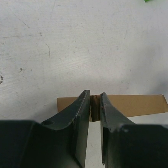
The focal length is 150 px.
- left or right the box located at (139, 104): Right.
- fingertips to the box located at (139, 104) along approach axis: 1.1 cm.
